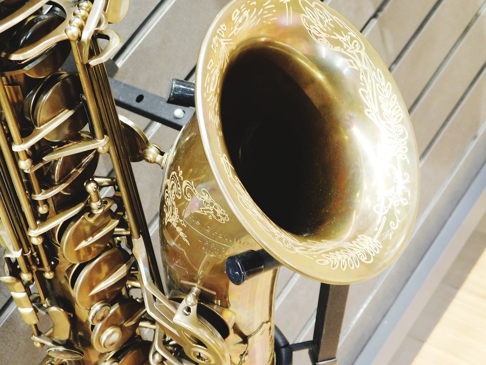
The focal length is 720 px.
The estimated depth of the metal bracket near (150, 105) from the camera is 14.3 in.
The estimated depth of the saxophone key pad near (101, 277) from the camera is 14.6 in.
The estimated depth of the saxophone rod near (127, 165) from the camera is 13.9 in.
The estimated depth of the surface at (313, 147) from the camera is 14.9 in.
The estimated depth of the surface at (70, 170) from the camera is 13.3 in.
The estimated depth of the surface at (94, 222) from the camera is 14.0 in.
